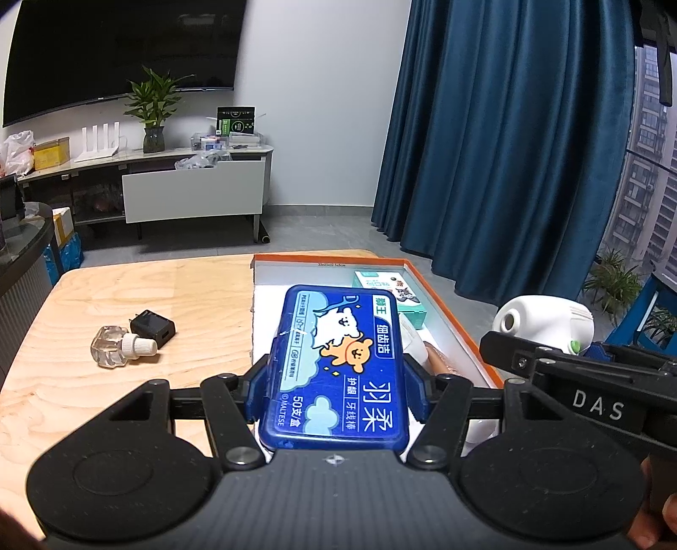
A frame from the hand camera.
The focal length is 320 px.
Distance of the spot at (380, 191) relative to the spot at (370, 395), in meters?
1.800

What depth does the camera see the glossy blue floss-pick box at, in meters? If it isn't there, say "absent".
0.127

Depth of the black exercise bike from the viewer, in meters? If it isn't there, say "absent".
absent

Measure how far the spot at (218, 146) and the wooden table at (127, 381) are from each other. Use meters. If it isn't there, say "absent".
1.241

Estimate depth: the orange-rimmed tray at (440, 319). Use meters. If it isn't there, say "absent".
0.377

